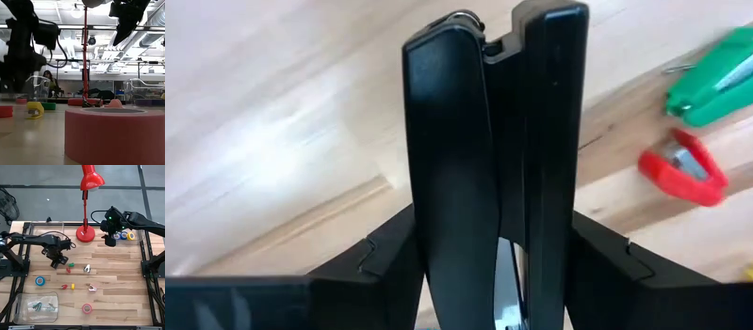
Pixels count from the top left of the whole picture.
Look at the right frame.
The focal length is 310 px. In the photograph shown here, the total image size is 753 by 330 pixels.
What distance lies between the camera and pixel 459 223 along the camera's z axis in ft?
0.238

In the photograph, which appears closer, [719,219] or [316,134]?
[316,134]

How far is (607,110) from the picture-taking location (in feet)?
0.455

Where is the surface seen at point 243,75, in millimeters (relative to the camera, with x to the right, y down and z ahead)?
(-90, -37, 126)

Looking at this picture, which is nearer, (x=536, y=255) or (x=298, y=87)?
(x=536, y=255)

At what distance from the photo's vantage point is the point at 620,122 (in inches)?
5.58

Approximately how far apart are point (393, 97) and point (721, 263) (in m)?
0.222

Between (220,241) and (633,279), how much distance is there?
20.2 centimetres

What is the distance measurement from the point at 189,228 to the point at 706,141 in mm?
272

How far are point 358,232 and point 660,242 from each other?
17.6 centimetres

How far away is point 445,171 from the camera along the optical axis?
0.066m

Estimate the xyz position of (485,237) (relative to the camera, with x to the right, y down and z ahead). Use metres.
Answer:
(0.006, 0.018, 0.074)

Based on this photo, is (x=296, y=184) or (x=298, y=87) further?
(x=296, y=184)

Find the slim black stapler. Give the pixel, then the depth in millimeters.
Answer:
(457, 137), 63 millimeters

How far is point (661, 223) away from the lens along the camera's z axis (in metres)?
0.172

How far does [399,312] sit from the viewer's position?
69mm

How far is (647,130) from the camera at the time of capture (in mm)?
144

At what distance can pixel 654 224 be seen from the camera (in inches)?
6.78
